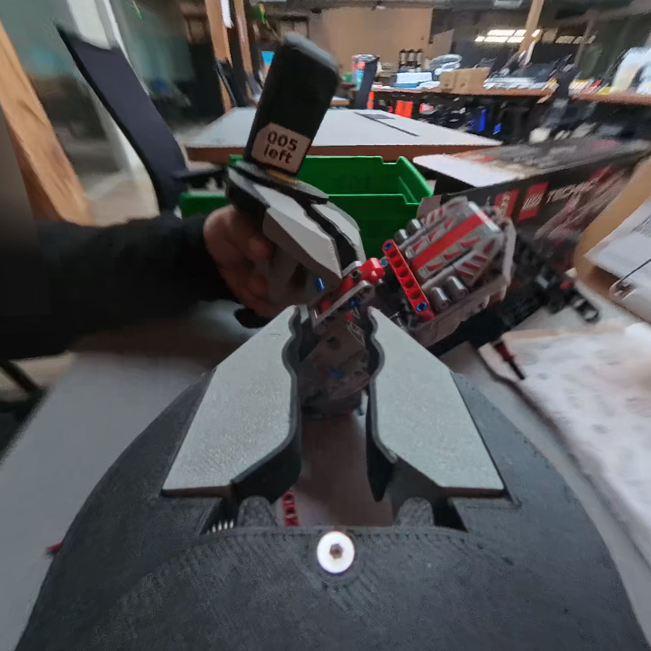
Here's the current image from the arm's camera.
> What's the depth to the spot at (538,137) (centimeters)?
around 455.4 centimeters
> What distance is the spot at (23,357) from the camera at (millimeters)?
around 336 millimeters
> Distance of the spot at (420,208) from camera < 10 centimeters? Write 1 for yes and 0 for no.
0
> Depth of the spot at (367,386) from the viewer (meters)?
around 0.201 meters
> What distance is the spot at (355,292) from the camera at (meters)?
around 0.148 meters
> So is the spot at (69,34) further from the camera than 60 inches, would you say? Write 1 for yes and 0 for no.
0
